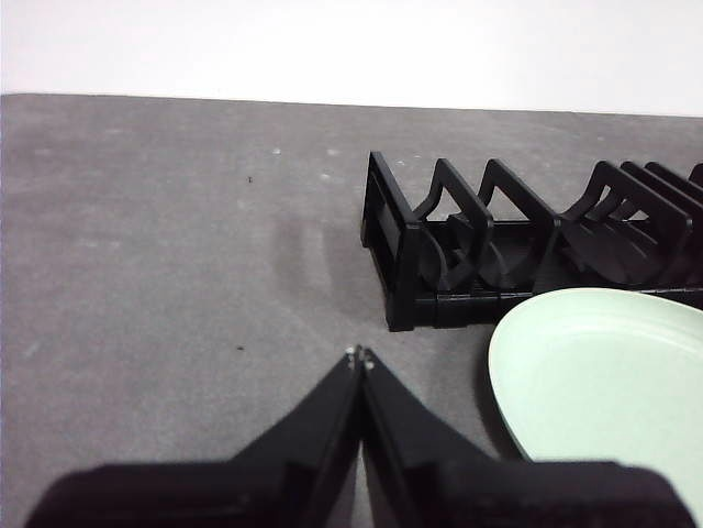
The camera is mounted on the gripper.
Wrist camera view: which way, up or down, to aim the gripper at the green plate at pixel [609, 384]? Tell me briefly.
Down, in its own frame.
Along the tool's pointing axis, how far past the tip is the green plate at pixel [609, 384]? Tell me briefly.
5.6 inches forward.
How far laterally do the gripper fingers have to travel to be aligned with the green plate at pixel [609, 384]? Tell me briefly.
5.9 inches to the right, more or less.
